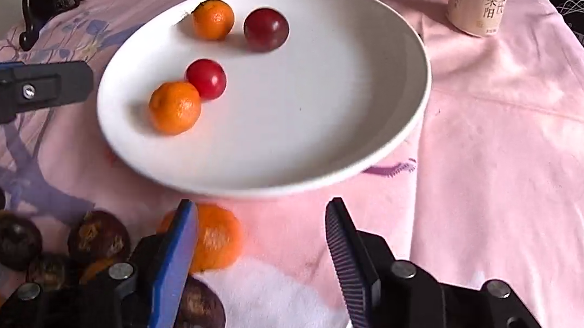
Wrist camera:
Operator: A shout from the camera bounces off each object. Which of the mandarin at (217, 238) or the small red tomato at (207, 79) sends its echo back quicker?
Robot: The mandarin.
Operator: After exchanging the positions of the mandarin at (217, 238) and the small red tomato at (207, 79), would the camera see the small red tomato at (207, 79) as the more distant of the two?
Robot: No.
